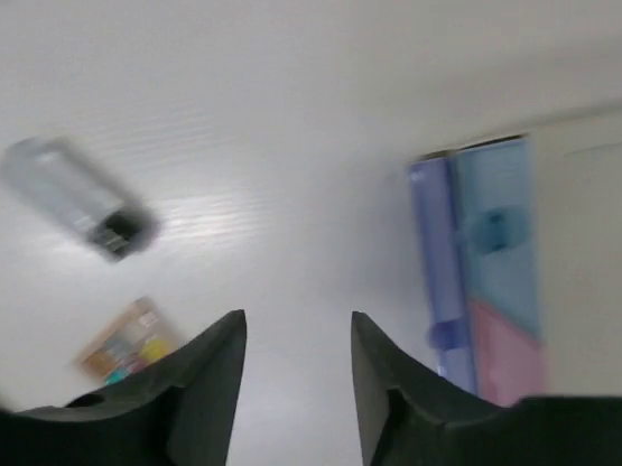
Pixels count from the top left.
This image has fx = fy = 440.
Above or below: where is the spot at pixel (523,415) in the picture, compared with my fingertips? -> Below
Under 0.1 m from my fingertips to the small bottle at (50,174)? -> No
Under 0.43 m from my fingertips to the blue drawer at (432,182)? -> Yes
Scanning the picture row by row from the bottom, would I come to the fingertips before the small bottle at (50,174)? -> Yes
